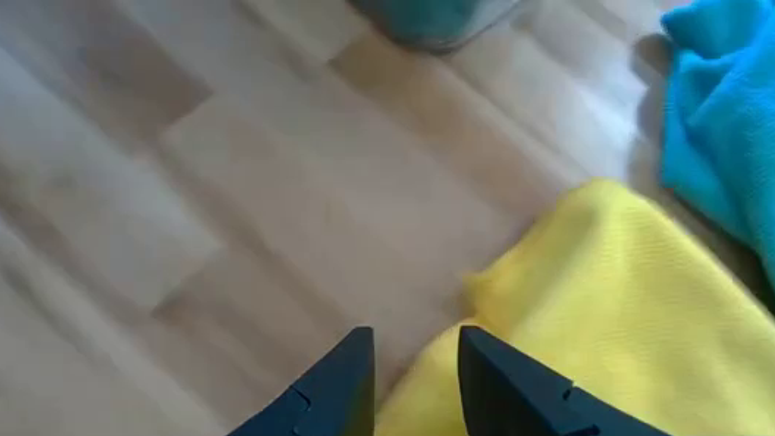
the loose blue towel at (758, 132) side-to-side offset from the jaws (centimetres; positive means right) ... 15
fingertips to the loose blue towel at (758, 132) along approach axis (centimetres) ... 11
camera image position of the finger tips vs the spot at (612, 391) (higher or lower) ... higher
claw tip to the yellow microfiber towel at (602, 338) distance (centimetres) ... 9
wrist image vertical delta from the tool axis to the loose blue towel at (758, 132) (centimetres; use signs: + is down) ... -4
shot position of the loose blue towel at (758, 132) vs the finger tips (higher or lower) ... higher
